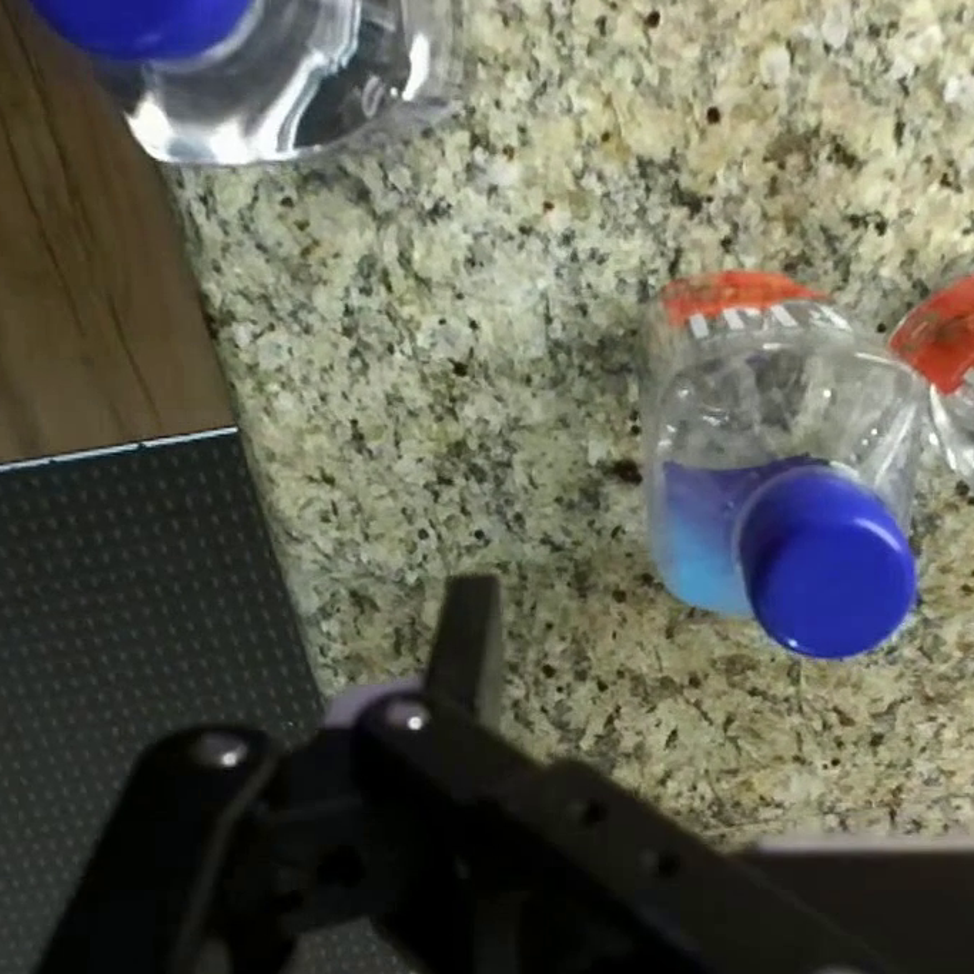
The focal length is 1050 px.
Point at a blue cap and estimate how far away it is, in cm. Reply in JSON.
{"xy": [820, 539], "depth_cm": 18.2}
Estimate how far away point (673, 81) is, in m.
0.322
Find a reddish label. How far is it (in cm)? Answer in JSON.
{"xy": [947, 337], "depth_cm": 29.6}
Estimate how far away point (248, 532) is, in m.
1.316
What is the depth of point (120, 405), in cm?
125.7
